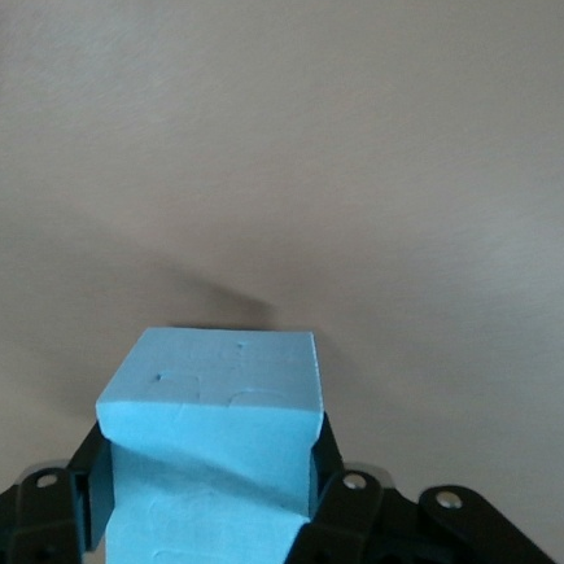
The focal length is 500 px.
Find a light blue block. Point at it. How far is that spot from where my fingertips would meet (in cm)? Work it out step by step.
Where the fingertips would meet: at (213, 453), depth ≈ 16.4 cm
Light blue block: at (210, 414), depth ≈ 13.1 cm
Forward = object depth - fingertip depth = 13.1 - 16.4 = -3.3 cm
Right of the fingertips ≈ 0.1 cm
Down from the fingertips ≈ -2.3 cm
Distance = sqrt(forward^2 + right^2 + down^2) = sqrt((-3.3)^2 + 0.1^2 + (-2.3)^2) = 4.0 cm
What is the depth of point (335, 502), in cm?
10.7
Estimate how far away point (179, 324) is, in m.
0.21
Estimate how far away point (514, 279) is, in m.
0.20
